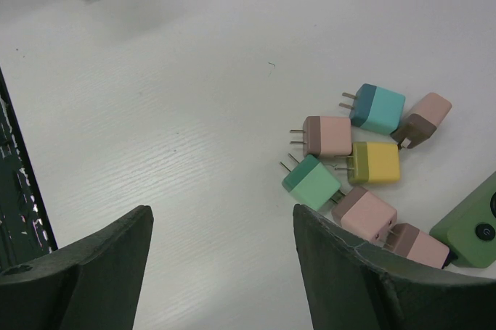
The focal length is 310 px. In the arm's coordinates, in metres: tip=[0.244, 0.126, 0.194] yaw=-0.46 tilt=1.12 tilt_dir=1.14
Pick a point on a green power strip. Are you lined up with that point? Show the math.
Green power strip: pixel (485, 224)
Where the gripper would land if it went straight down: (233, 231)
Gap right in the image: about 0.232 m
Gap up in the image: about 0.003 m
Image right, in the arm's axes = (cos(yaw), sin(yaw)) = (cos(-0.46), sin(-0.46)) = (0.896, -0.444)
Image up, in the arm's axes = (-sin(yaw), cos(yaw)) = (0.444, 0.896)
Move = gap right * image right + gap up * image up = 0.232 * (0.896, -0.444) + 0.003 * (0.444, 0.896) = (0.209, -0.100) m
Goal = tip + move = (0.244, 0.126) + (0.209, -0.100) = (0.453, 0.026) m
Distance to move = sqrt(0.209^2 + (-0.100)^2) = 0.232 m
Lined up (within 0.02 m)? 0.232 >= 0.02, so no
